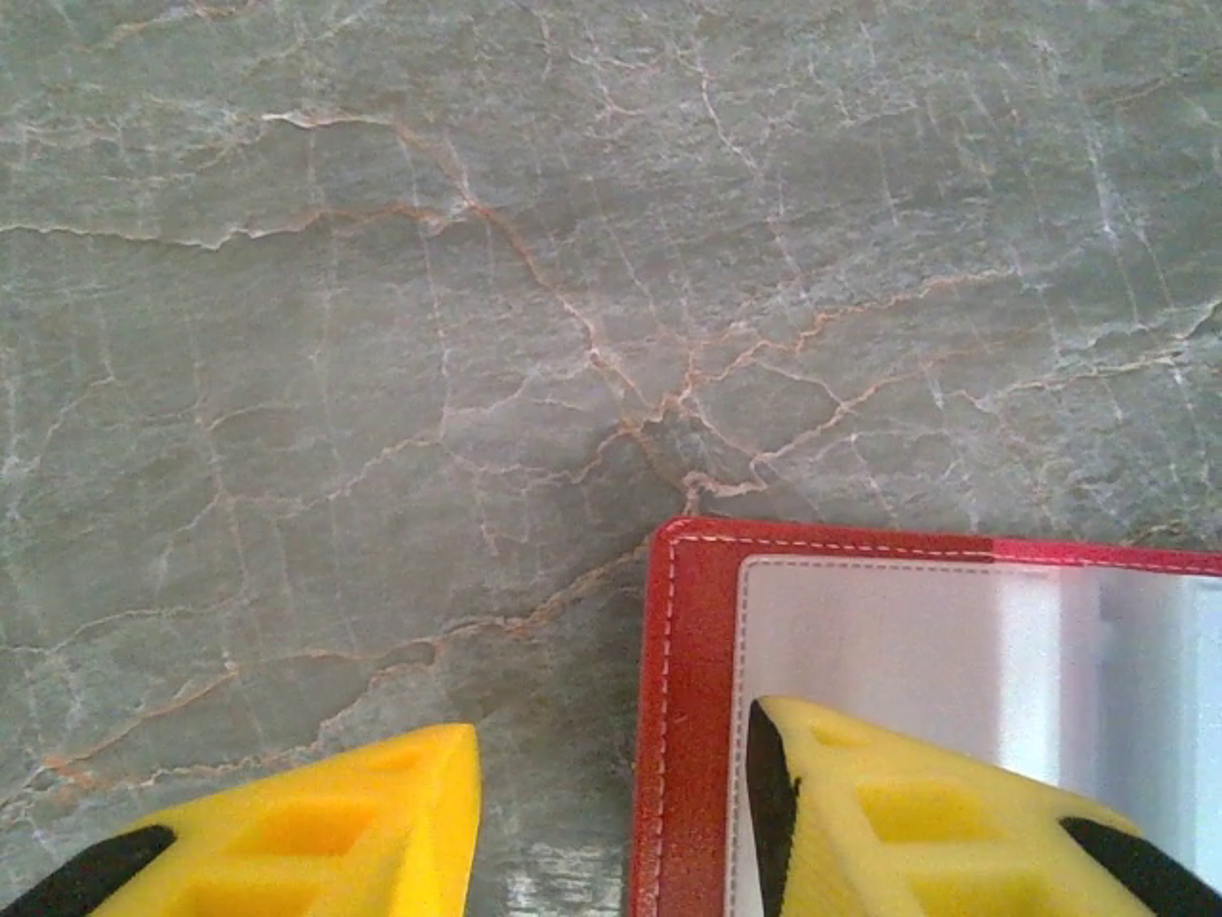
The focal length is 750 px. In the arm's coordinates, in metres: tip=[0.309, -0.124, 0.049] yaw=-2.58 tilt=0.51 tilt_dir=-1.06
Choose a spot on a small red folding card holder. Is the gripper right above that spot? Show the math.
Small red folding card holder: pixel (1016, 654)
Spot straight below the gripper: (608, 669)
Error right in the picture ≈ 0.068 m
Error up in the picture ≈ 0.002 m
Picture right, in the arm's axes = (cos(yaw), sin(yaw)) = (cos(-2.58), sin(-2.58)) = (-0.846, -0.533)
Picture up, in the arm's axes = (-sin(yaw), cos(yaw)) = (0.533, -0.846)
Move = error right · picture right + error up · picture up = 0.068 · (-0.846, -0.533) + 0.002 · (0.533, -0.846) = (-0.056, -0.038) m
Goal = tip + move = (0.309, -0.124) + (-0.056, -0.038) = (0.253, -0.162) m
Length of the move = √((-0.056)² + (-0.038)²) = 0.068 m
Lined up (within 0.02 m)? 0.068 ≥ 0.02, so no
